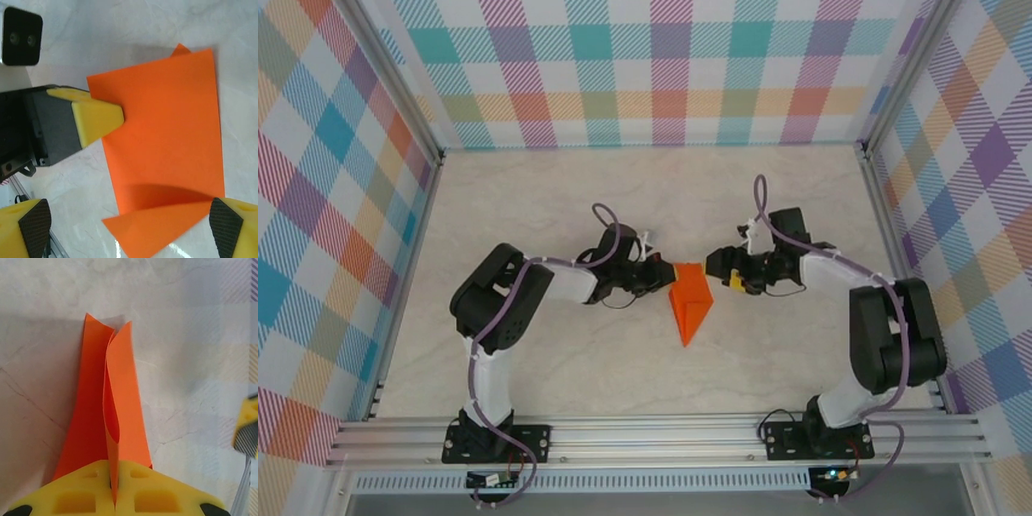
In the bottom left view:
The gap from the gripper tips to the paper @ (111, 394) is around 4.1 centimeters.
